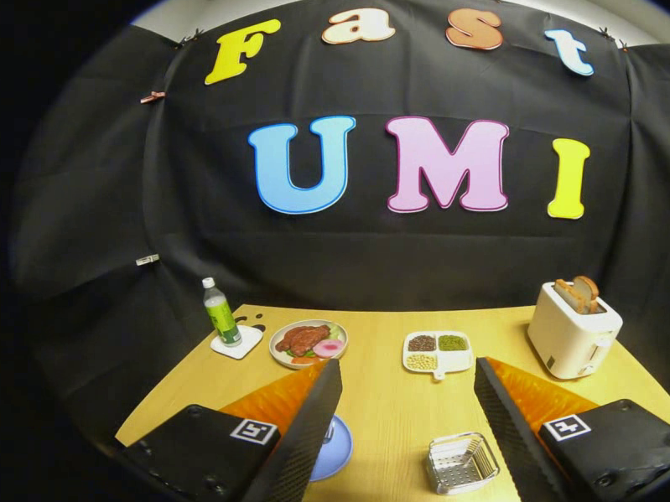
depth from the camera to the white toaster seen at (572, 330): 0.330m.
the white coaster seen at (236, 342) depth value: 0.681m.
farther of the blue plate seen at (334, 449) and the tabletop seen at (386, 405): The tabletop.
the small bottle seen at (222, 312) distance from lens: 0.660m.
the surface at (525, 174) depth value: 0.614m.
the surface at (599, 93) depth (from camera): 0.442m.
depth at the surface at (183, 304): 0.987m.
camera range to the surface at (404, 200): 0.716m.
